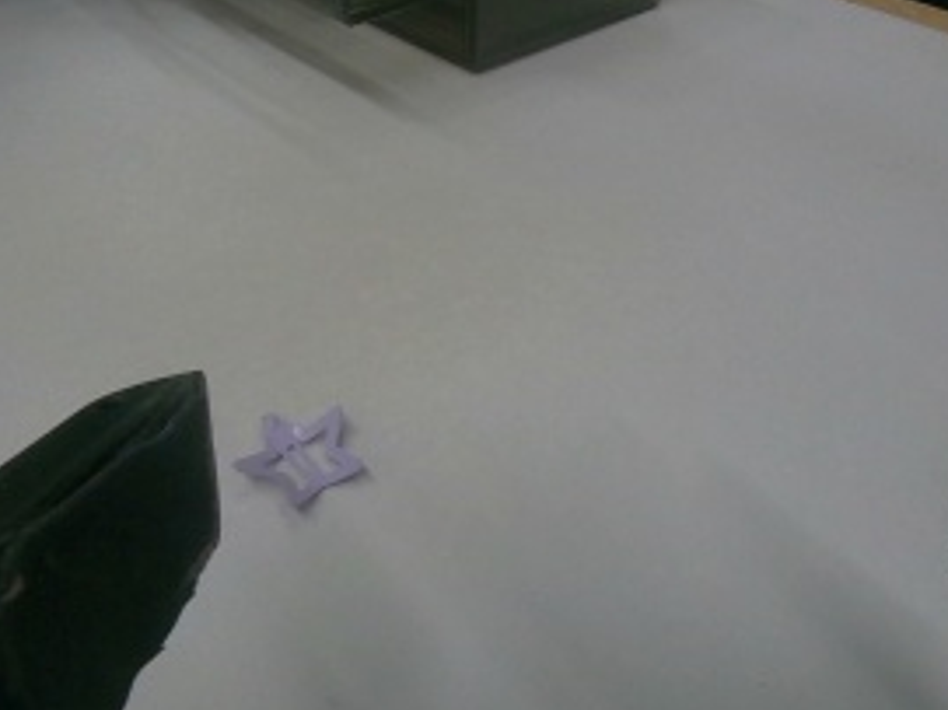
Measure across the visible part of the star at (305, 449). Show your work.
True size ≈ 2.3 cm
Edge pixels: (264, 477), (345, 423)
Apparent size = √((345 - 264)² + (477 - 423)²) = 97 px
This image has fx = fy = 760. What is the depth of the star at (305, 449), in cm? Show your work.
Distance = focal length · true size / apparent size = 760 · 2.3 / 97 = 18.0 cm
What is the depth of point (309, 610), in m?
0.152
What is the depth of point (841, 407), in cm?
19.5
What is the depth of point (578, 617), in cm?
15.2
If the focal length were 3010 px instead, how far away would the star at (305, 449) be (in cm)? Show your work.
Distance = focal length · true size / apparent size = 3010 · 2.3 / 97 = 71.4 cm
